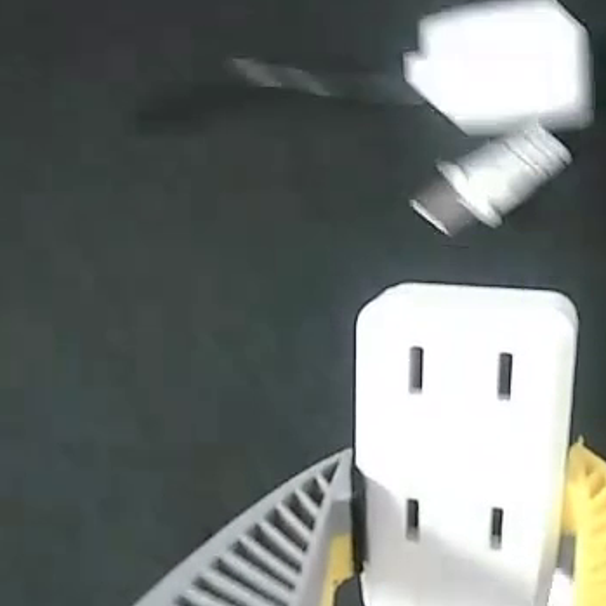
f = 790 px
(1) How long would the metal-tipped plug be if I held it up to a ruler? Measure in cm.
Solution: I'd guess 5.2 cm.
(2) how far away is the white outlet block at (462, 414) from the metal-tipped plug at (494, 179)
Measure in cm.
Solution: About 18.7 cm.
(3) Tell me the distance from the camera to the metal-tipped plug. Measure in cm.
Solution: I'd estimate 29.3 cm.
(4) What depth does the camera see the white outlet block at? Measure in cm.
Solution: Roughly 12.2 cm from the viewpoint.
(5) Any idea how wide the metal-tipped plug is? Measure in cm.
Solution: Something like 2.7 cm.
